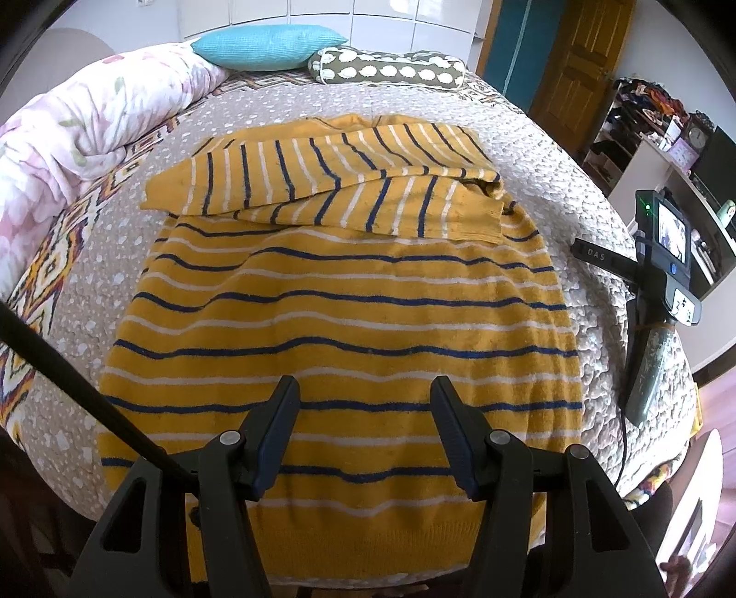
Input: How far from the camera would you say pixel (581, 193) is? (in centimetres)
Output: 35.2 centimetres.
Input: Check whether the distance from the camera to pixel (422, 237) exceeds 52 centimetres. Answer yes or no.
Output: No.
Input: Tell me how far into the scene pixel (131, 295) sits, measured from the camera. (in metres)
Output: 0.194 metres.
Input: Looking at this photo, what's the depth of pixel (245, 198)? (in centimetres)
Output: 23.4 centimetres.
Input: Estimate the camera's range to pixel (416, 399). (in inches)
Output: 6.2 inches.
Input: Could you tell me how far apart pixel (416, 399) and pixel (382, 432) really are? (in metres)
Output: 0.030 metres.
